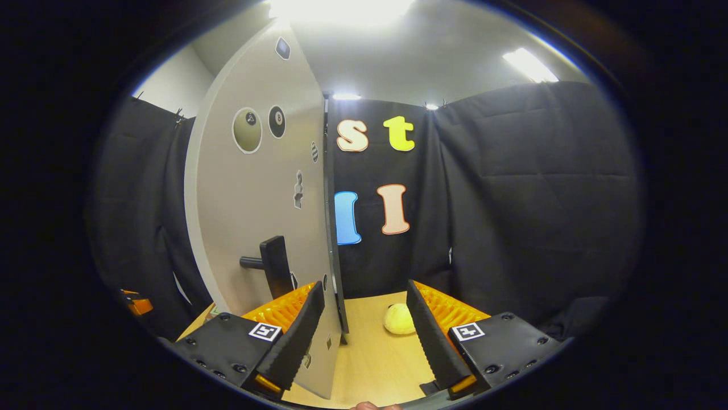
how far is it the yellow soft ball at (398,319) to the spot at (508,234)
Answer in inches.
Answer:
about 25.2 in
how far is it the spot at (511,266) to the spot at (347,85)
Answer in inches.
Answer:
about 58.5 in
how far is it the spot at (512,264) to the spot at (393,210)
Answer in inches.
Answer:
about 27.2 in
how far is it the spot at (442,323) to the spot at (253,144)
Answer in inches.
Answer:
about 8.6 in
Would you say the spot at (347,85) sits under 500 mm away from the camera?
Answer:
no
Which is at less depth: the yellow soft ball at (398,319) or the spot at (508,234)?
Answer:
the yellow soft ball at (398,319)
